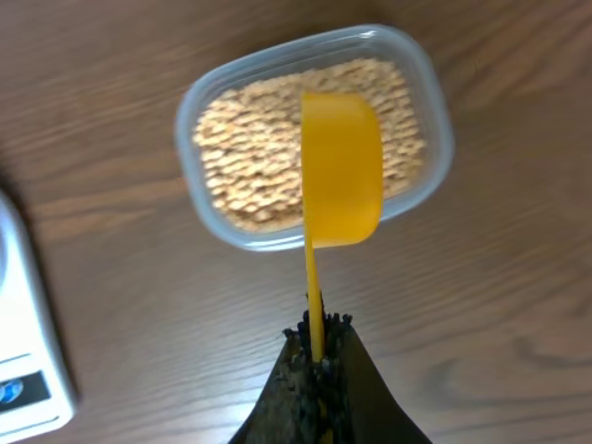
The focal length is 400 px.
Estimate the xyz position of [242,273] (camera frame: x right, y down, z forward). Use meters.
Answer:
(-0.042, 0.040, 0.316)

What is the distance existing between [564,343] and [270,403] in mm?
327

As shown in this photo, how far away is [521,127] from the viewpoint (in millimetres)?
308

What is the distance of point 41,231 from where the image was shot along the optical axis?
0.323 meters

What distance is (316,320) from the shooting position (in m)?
0.087

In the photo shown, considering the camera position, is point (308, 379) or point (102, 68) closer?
point (308, 379)

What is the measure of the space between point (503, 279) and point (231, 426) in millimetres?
242

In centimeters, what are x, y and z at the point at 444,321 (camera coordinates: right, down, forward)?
(11.6, 7.7, 30.8)

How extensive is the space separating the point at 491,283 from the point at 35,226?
36.3cm

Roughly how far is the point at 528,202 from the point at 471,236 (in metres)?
0.052

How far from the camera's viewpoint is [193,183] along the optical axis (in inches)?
9.64

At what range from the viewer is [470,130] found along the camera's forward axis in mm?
310

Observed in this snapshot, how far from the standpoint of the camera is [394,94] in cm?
25.9

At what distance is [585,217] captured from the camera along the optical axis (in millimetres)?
304

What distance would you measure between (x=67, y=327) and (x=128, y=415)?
8.4cm

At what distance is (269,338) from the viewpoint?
0.314 m

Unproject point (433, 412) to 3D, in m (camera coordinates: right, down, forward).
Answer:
(0.107, 0.149, 0.307)

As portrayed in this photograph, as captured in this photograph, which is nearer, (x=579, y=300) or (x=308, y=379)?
(x=308, y=379)

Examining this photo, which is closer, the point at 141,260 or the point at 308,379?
the point at 308,379

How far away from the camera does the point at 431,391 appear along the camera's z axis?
12.10 inches

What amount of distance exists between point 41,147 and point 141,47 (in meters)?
0.113
